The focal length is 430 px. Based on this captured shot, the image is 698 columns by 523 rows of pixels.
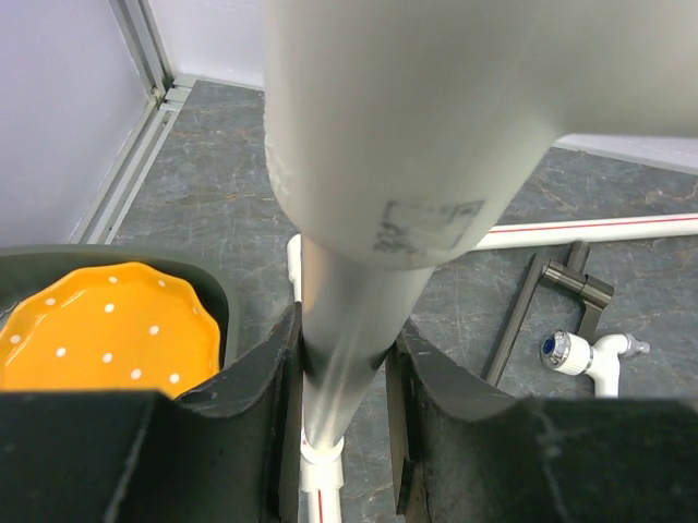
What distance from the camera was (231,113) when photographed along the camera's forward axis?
1.760 feet

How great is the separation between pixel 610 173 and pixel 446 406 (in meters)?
0.586

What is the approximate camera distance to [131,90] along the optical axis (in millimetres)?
552

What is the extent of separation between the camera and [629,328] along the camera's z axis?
1.449 feet

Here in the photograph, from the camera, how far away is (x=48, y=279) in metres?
0.377

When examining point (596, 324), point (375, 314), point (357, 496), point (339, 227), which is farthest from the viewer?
point (596, 324)

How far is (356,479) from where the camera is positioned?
35.3 centimetres

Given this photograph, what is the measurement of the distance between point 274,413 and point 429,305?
14.81 inches

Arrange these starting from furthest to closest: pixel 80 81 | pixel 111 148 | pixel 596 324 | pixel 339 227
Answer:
pixel 111 148
pixel 80 81
pixel 596 324
pixel 339 227

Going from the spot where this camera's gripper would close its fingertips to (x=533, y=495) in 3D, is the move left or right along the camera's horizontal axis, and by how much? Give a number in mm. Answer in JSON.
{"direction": "right", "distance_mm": 17}

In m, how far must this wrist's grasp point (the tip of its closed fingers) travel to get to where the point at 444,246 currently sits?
0.088

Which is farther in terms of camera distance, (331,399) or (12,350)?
(12,350)

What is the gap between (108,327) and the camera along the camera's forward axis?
14.28 inches

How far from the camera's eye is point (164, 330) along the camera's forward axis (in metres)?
0.362

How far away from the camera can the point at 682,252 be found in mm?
495

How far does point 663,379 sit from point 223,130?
0.554 metres

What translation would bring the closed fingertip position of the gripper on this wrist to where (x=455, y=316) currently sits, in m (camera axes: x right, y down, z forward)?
(0.103, 0.035, 0.282)

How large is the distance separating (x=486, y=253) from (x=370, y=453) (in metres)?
0.243

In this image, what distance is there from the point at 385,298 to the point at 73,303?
14.94 inches

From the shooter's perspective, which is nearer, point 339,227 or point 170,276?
point 339,227

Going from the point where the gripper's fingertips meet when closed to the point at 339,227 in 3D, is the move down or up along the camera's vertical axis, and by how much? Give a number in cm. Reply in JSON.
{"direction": "up", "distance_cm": 2.4}

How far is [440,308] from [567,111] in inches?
15.54

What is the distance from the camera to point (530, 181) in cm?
52.7

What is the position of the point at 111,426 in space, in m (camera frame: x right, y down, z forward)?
(-0.019, 0.012, 0.032)

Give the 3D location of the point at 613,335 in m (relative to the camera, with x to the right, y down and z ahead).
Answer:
(0.254, 0.070, 0.417)

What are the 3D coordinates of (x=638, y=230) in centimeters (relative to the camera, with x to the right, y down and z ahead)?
(32.2, -3.8, 48.2)
